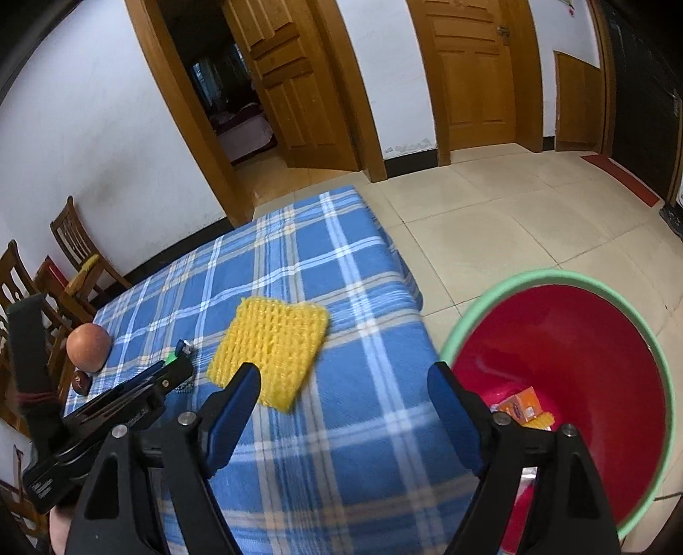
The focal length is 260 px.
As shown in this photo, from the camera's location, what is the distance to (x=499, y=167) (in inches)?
49.95

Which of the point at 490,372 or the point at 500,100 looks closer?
the point at 490,372

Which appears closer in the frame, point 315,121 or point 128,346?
point 128,346

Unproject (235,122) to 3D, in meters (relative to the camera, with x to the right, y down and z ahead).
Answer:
(-1.346, -2.202, 2.582)

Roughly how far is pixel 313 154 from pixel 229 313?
6.119ft

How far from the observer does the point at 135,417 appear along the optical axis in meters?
0.096

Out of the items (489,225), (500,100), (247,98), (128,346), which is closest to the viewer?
(128,346)

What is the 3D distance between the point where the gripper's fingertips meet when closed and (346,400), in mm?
31

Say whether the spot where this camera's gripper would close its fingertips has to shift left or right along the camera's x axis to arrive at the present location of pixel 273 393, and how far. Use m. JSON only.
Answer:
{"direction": "left", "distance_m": 0.042}

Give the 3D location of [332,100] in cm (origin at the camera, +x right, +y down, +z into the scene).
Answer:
(-6.0, -117.8, 124.8)

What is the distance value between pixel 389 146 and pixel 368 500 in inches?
60.87

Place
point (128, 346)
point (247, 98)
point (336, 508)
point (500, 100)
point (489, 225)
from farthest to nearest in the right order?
point (247, 98), point (500, 100), point (489, 225), point (128, 346), point (336, 508)

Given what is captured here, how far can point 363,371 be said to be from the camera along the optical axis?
0.514 feet

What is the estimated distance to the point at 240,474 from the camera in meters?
0.131

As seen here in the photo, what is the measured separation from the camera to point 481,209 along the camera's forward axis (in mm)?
1069

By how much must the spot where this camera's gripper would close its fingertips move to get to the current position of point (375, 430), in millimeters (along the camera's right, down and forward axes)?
(17, 38, 3)

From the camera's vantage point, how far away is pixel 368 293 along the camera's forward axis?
0.632 feet

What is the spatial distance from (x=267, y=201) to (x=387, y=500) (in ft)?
6.146

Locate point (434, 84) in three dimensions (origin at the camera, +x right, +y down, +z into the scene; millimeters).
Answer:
(507, -1168, 1024)

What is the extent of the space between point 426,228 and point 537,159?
3.988 feet

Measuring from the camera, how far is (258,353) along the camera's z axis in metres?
0.168

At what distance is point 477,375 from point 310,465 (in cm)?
22.7

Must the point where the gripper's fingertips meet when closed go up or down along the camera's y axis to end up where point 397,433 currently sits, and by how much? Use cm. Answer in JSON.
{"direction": "down", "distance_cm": 3.8}

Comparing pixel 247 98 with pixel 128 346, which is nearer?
pixel 128 346

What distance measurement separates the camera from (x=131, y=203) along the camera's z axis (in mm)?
1155

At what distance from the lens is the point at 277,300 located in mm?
195

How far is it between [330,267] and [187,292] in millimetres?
178
